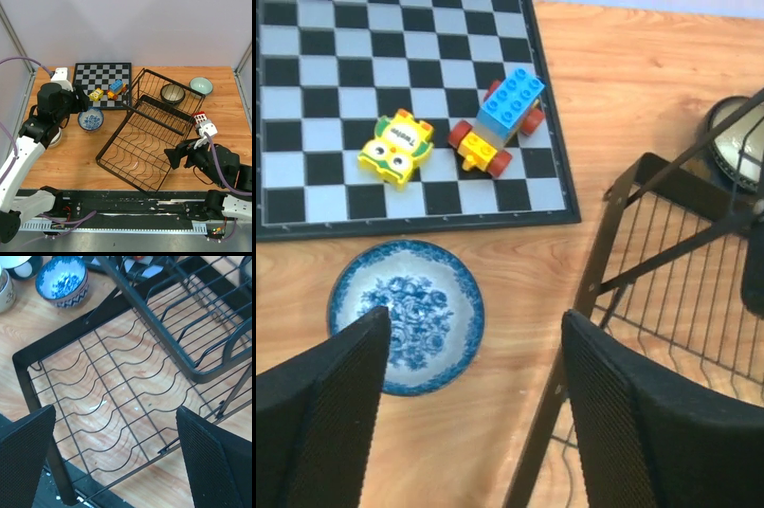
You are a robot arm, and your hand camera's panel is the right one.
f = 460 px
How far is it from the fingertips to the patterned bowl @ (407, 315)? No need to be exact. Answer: 25 centimeters.
